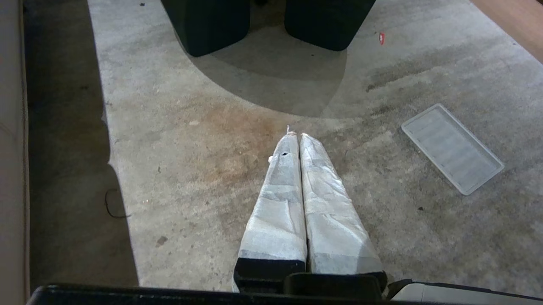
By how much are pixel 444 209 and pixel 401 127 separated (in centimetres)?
27.0

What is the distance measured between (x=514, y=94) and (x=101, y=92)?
138.7cm

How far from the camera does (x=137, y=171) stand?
74.9 centimetres

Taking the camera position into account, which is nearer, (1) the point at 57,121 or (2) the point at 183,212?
(2) the point at 183,212

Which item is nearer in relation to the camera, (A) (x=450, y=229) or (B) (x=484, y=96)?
(A) (x=450, y=229)

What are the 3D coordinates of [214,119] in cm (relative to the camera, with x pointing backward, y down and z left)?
(-83.7, -11.3, 17.5)

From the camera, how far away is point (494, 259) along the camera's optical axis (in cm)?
69.7

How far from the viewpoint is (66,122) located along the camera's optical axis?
801mm

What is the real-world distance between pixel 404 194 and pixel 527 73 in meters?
0.756

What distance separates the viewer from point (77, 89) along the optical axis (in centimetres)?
85.7

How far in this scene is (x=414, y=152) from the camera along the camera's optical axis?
82.4 cm

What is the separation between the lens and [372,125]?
85.9cm

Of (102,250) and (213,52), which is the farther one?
(213,52)

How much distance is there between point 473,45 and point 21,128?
4.833 feet

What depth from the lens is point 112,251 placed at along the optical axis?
65.3 centimetres

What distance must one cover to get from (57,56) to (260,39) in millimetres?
684

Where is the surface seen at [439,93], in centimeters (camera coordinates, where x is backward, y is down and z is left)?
(-93.8, -21.6, -57.3)

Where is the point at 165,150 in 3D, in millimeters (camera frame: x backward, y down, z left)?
(-782, -19, 302)

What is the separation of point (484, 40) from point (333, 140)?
824 millimetres

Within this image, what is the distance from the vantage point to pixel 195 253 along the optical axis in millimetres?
665

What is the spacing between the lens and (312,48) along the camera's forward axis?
1002 mm

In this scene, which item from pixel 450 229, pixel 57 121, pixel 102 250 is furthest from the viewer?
pixel 57 121

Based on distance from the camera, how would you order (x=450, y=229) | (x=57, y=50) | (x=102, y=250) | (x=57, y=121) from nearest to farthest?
(x=102, y=250), (x=450, y=229), (x=57, y=121), (x=57, y=50)
